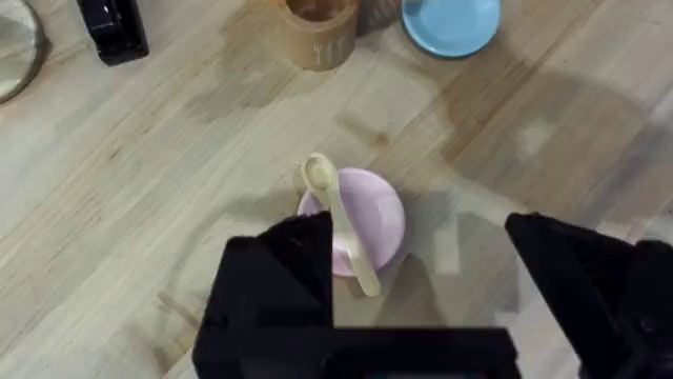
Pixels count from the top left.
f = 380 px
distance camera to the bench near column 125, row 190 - 29.0 cm.
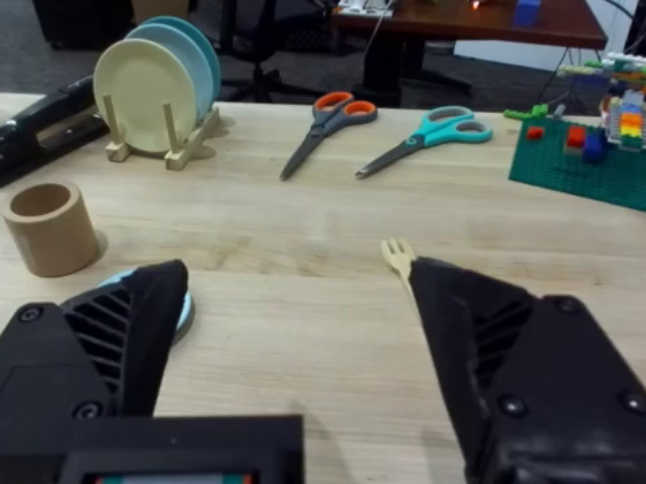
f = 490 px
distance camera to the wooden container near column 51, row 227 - 36.1 cm.
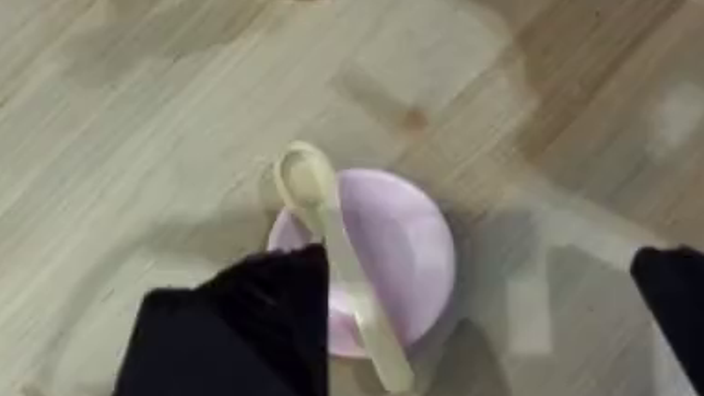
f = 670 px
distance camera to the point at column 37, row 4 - 30.3 cm.
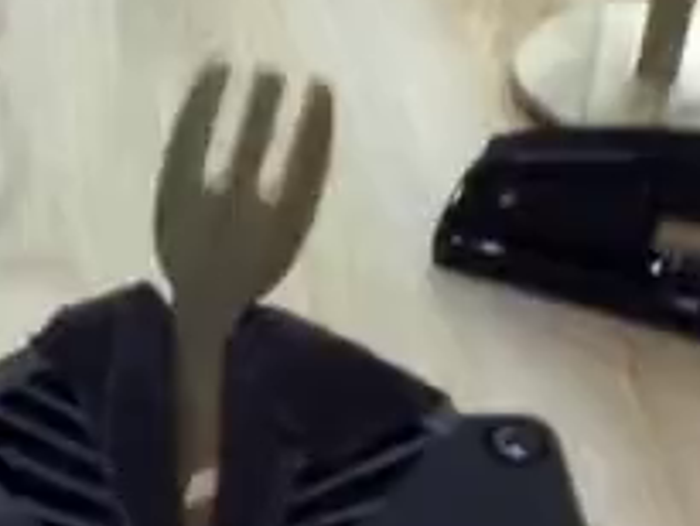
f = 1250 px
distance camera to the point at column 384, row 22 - 50.3 cm.
